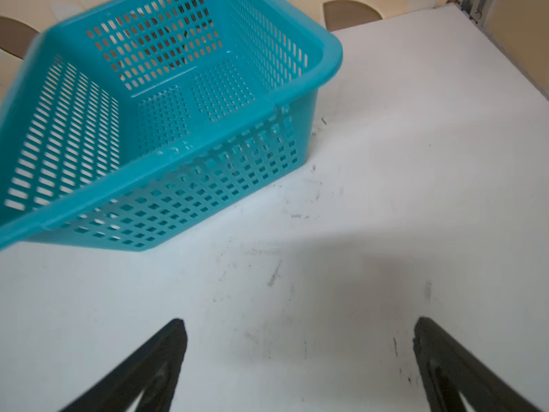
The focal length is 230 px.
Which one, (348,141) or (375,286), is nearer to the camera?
(375,286)

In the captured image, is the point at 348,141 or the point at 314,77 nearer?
the point at 314,77

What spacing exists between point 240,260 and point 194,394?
0.089m

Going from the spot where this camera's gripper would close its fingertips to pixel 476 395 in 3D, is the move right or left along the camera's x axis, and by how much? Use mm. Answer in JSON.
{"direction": "right", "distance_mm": 46}

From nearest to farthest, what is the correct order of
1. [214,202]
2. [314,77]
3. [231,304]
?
1. [314,77]
2. [231,304]
3. [214,202]

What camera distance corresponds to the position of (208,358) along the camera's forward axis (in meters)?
0.176

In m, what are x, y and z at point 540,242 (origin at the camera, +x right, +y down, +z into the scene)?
(0.194, 0.025, 0.149)

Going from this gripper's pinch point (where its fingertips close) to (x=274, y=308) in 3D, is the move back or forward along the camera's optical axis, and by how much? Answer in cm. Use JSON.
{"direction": "forward", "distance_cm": 8.4}

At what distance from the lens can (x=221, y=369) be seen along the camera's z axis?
170 mm

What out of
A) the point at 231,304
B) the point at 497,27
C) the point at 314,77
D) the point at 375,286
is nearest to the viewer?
the point at 314,77

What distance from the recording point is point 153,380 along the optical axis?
8.4 cm

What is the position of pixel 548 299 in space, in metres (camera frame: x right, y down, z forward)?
(0.179, 0.058, 0.133)

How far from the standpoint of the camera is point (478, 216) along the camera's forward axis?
0.553 ft

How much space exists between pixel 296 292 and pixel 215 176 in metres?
0.105

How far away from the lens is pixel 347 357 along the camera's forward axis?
15.1cm

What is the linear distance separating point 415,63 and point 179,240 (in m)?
0.338

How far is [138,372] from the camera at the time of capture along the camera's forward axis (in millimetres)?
73

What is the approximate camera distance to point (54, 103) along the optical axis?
0.261 m

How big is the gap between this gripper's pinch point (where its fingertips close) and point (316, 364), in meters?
0.081

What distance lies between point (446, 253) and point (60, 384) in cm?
30.7

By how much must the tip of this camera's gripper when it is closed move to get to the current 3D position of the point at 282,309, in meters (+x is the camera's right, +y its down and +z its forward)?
(-0.002, 0.025, 0.082)

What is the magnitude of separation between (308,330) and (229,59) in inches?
15.20

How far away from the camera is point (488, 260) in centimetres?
15.3

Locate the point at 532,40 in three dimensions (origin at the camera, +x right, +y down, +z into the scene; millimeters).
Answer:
(346, -209, 268)

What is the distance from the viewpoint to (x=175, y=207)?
195 millimetres

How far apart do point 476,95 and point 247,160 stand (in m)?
0.254

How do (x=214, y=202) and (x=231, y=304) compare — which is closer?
(x=231, y=304)
